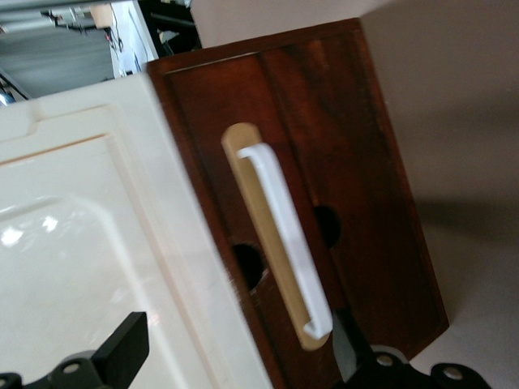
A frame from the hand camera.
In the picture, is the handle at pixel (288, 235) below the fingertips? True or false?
False

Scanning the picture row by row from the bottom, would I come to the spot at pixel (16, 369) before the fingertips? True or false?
True

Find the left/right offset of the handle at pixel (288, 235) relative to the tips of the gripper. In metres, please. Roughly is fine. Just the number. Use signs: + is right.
0.03

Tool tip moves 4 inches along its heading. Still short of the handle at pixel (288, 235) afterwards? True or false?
False

